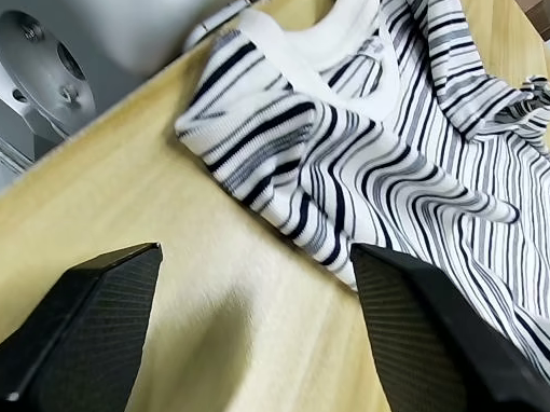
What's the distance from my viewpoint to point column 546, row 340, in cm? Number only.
18.0
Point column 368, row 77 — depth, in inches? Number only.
7.3
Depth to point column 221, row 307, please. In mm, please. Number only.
113
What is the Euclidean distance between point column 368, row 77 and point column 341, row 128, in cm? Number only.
6.2
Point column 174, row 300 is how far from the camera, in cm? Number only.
10.3
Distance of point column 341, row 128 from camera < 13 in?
yep
